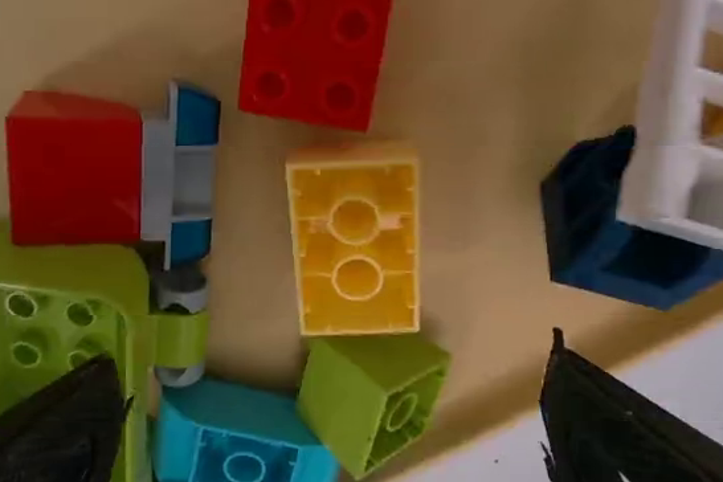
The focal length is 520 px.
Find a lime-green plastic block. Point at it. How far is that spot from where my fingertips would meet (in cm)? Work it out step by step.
Where the fingertips would meet: at (333, 380), depth ≈ 9.5 cm
Lime-green plastic block: at (354, 399), depth ≈ 14.3 cm
Ahead = object depth - fingertip depth = 14.3 - 9.5 = 4.8 cm
Right of the fingertips ≈ 0.6 cm
Down from the fingertips ≈ 2.3 cm
Straight-line distance = sqrt(ahead^2 + right^2 + down^2) = sqrt(4.8^2 + 0.6^2 + 2.3^2) = 5.4 cm
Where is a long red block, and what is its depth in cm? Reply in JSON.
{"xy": [322, 16], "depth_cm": 11.5}
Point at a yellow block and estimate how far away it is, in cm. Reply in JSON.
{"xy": [356, 289], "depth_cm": 13.6}
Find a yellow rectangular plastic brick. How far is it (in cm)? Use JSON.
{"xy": [356, 248], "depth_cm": 13.2}
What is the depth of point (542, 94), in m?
0.140
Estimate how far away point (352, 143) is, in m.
0.143
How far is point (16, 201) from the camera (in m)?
0.121
